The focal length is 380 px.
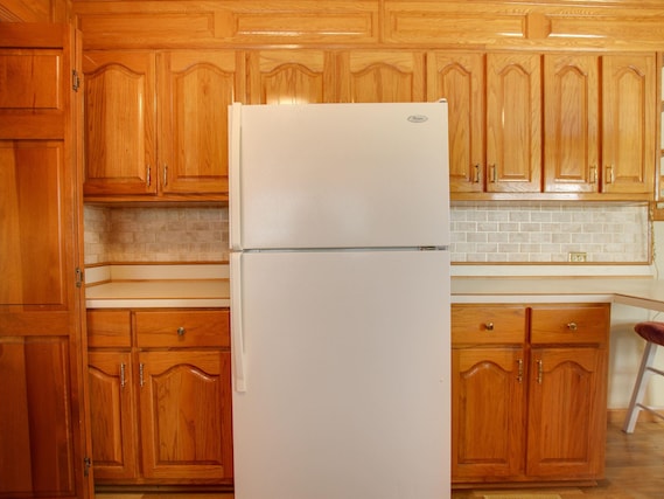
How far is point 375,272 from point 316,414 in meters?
0.55

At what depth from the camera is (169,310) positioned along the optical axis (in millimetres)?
1579

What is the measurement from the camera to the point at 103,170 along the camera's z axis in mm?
1823

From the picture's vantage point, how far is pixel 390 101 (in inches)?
73.1

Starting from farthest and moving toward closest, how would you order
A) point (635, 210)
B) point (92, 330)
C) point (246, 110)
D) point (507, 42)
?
point (635, 210)
point (507, 42)
point (92, 330)
point (246, 110)

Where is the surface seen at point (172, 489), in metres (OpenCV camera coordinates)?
(-0.73, 1.08, 1.69)

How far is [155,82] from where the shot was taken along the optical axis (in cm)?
182

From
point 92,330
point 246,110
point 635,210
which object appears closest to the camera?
point 246,110

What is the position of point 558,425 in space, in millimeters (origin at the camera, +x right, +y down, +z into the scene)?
(970, 756, 1624)

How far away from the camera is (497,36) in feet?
6.15

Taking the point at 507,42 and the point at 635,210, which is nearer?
the point at 507,42

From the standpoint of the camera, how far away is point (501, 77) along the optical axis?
188 centimetres

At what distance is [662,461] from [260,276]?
2.21m

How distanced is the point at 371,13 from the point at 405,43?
22 centimetres

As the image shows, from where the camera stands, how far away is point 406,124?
4.33 ft

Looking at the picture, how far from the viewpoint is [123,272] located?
2.15m

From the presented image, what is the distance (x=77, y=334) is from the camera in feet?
4.85

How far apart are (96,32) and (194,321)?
1492 millimetres

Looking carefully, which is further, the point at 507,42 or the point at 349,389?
the point at 507,42

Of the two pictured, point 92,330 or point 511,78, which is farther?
point 511,78

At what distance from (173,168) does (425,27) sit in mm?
1426

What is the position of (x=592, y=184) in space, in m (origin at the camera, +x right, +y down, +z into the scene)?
(1.32, -0.33, 1.92)

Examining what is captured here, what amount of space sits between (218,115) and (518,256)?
1.84 meters
